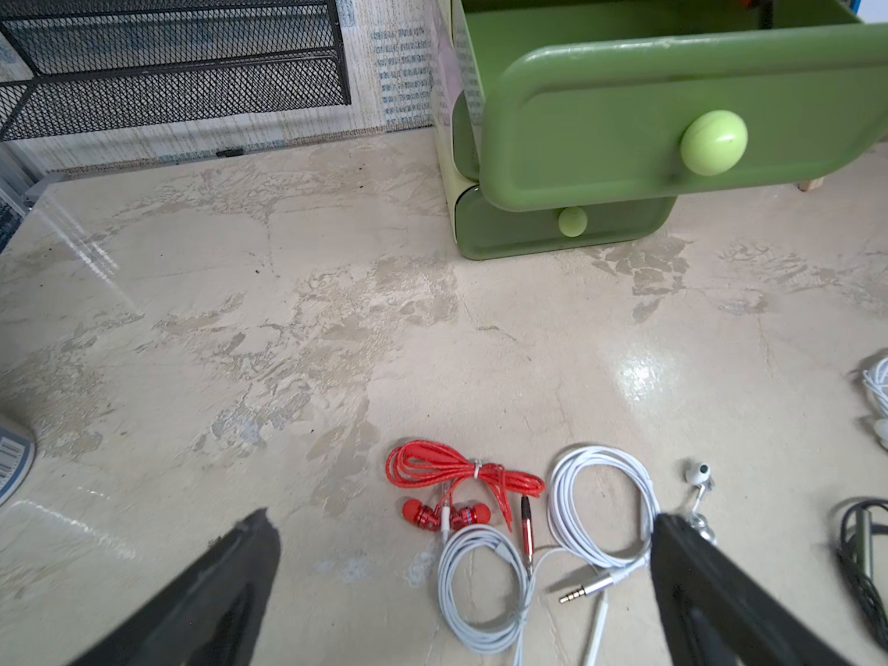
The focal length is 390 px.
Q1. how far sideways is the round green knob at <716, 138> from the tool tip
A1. Right by 0.100 metres.

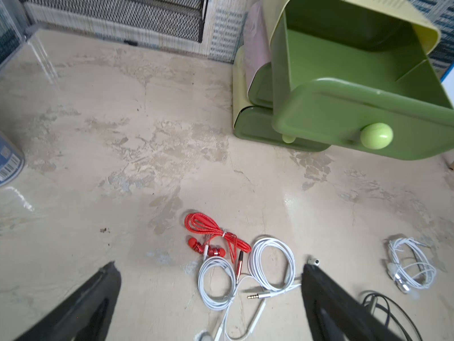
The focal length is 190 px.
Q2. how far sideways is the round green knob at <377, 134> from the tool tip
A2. Right by 0.153 metres.

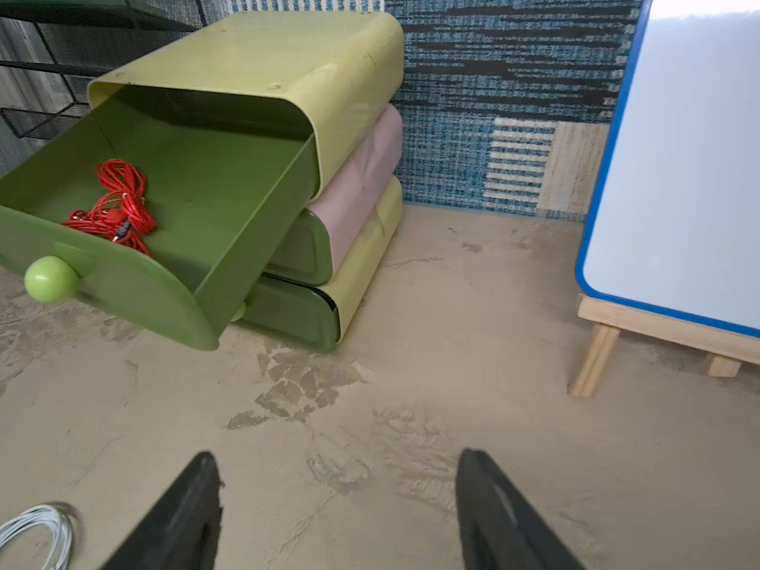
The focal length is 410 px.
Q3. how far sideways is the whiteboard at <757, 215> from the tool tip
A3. Right by 0.257 metres.

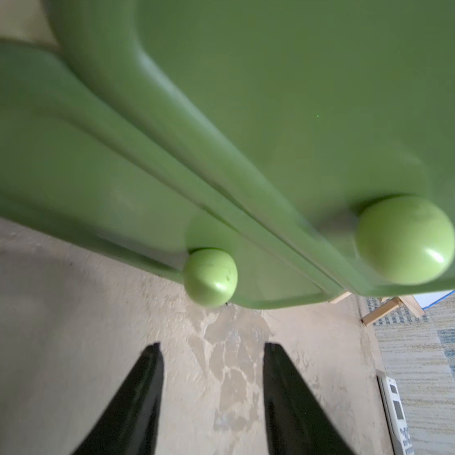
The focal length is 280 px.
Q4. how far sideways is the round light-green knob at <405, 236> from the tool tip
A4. Right by 0.045 metres.

